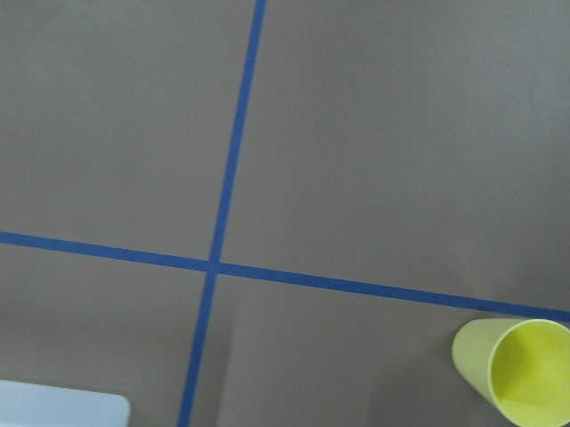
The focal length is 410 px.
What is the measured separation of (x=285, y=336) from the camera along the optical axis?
36.4 centimetres

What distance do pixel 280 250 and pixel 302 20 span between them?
22.3cm

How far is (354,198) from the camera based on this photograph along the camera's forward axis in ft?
1.249

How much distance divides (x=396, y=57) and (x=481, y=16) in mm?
98

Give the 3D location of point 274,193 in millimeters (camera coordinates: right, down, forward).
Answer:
(-10, -21, 378)

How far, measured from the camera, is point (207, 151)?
380mm

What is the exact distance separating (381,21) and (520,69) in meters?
0.144

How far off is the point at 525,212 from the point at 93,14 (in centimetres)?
44.7

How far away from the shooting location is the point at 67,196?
369 mm

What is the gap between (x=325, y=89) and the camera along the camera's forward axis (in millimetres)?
392

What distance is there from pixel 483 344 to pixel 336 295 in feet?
0.400

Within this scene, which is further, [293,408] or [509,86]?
[509,86]

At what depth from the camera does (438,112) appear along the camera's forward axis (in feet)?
1.293

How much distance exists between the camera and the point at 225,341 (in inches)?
14.22

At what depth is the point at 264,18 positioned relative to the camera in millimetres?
398

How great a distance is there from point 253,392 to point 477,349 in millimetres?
188

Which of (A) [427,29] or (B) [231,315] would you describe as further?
(A) [427,29]

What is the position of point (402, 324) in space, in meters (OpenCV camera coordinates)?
(0.104, 0.097, 0.370)

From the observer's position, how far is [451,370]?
1.208 feet

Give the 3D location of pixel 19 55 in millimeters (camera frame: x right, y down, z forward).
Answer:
(-247, -149, 382)

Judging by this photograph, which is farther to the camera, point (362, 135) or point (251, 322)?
point (362, 135)
